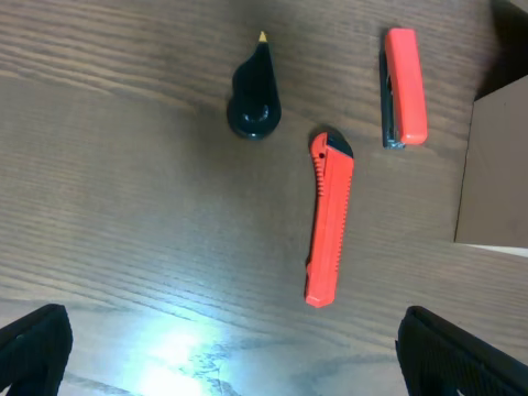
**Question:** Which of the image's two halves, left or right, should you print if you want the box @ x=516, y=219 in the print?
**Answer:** right

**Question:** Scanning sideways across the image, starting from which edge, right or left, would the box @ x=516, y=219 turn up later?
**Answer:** left

